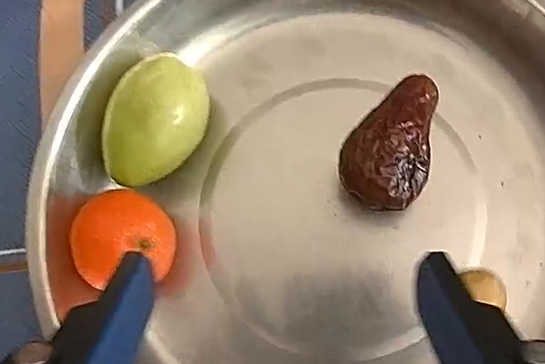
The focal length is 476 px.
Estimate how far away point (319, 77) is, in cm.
19.6
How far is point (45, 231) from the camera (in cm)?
15.4
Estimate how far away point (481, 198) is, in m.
0.172
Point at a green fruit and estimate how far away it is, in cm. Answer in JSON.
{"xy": [155, 119], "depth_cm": 16.4}
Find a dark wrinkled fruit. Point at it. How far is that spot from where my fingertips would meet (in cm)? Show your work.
Where the fingertips would meet: at (285, 267), depth ≈ 12.9 cm
Dark wrinkled fruit: at (388, 147), depth ≈ 15.4 cm
Ahead = object depth − fingertip depth = 15.4 − 12.9 = 2.5 cm
Right of the fingertips ≈ 3.4 cm
Down from the fingertips ≈ -3.3 cm
Distance = √(ahead² + right² + down²) = √(2.5² + 3.4² + (-3.3)²) = 5.4 cm
